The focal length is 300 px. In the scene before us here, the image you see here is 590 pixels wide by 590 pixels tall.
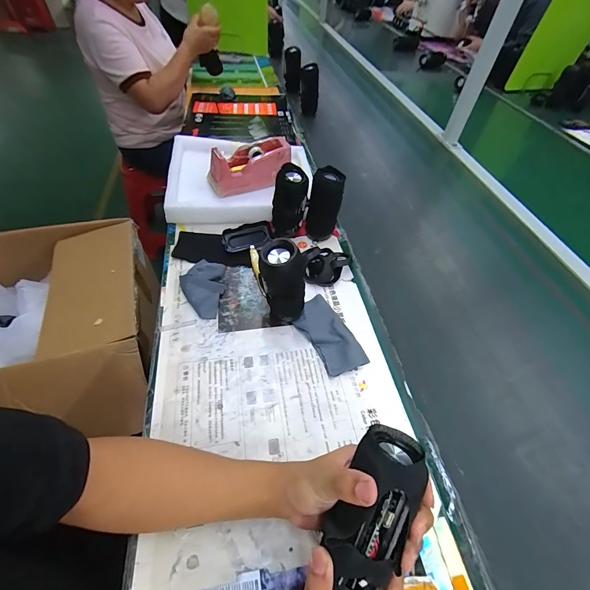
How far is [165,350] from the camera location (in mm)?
502

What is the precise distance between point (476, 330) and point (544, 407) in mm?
153

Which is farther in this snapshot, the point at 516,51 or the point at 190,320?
the point at 516,51

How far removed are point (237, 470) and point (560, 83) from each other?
2043 mm

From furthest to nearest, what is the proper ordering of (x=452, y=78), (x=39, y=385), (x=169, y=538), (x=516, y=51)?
(x=452, y=78) > (x=516, y=51) > (x=39, y=385) > (x=169, y=538)

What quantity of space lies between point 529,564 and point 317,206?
0.634m

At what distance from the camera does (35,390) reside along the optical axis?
1.654 feet

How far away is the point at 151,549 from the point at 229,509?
0.109 metres

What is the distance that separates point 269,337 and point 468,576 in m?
0.391

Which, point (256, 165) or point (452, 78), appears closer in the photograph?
point (256, 165)

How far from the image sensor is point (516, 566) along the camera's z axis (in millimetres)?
363

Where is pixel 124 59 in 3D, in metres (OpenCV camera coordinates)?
(-0.576, -0.793, 1.025)

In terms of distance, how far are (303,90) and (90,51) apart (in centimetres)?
75.0

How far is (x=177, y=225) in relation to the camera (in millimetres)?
683

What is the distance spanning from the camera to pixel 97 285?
0.900 m

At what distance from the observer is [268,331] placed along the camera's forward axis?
0.538m

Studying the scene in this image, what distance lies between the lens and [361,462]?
0.926 feet

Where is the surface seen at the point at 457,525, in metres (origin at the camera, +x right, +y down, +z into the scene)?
(0.200, 0.284, 0.375)

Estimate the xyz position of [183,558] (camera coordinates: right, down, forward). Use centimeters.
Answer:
(-12.5, 29.5, 34.1)

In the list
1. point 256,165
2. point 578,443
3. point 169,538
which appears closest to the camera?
point 169,538

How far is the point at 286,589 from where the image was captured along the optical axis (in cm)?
33.1

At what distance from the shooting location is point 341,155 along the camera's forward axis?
1027 millimetres

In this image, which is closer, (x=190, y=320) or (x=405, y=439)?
(x=405, y=439)
